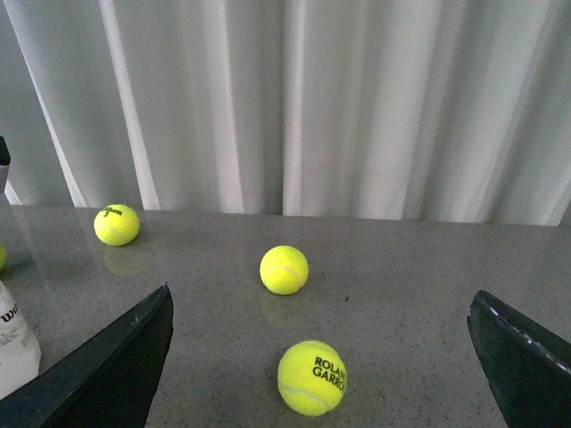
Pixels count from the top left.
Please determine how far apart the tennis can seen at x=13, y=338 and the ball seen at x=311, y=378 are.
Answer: 0.279 meters
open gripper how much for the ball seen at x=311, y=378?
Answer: 0.066 meters
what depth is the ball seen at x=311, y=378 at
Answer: 0.319 meters
